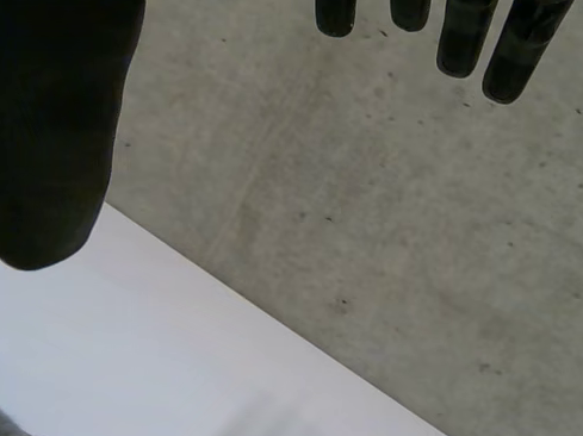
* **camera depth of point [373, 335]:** 653 mm.
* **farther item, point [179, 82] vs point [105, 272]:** Point [179, 82].
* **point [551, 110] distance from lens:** 559 mm.
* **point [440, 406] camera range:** 629 mm.
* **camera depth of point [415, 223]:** 624 mm.
